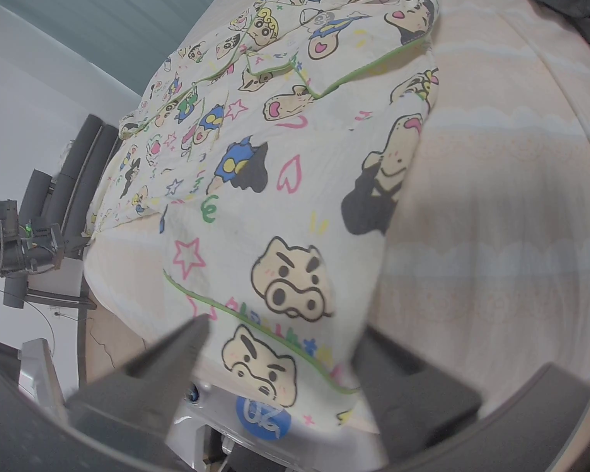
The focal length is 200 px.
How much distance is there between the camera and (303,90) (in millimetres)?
136

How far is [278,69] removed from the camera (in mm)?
146

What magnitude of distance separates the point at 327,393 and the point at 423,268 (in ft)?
0.250

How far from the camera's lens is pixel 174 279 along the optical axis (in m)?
0.139

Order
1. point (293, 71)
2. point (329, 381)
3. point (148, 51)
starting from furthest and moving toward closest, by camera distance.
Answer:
1. point (148, 51)
2. point (293, 71)
3. point (329, 381)

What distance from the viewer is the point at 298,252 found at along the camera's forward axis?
0.109 m

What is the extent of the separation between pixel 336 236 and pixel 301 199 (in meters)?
0.029

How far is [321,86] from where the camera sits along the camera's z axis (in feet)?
0.393

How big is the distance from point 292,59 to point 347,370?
8.66 inches

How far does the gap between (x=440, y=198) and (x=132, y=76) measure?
91.31 inches

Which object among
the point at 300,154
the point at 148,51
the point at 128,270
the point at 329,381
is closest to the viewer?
the point at 329,381

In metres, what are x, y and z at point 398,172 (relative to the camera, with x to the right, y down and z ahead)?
(0.052, -0.030, 0.092)

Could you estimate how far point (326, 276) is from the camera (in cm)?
10.0

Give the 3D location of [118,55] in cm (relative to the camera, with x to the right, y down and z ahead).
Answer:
(-144.3, -149.8, 85.4)

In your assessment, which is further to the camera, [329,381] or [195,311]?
[195,311]

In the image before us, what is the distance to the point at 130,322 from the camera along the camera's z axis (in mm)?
172

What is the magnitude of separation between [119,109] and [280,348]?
2249mm

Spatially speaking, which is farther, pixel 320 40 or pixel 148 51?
pixel 148 51

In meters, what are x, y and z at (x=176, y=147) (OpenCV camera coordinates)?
(-0.137, -0.102, 0.194)

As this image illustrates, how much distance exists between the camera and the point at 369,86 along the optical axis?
0.373 feet

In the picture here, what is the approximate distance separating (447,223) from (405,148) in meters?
0.044

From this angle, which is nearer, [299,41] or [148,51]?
[299,41]

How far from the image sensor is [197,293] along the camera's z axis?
0.129m
